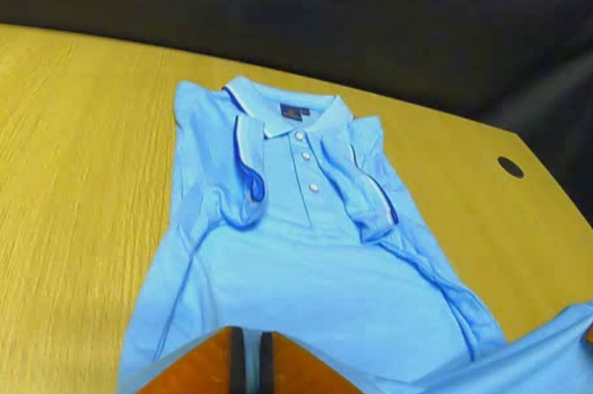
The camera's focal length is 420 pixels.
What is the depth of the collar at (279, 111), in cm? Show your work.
Real span ≈ 13.2 cm
Edges: (235, 102), (346, 125)
Span in the image = √((346 − 235)² + (125 − 102)²) = 113 px
Depth = focal length × real span ÷ span in the image = 420 × 13.2 ÷ 113 = 49.1 cm
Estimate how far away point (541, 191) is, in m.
0.531
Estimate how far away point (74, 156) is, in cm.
32.2
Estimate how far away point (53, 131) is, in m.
0.336
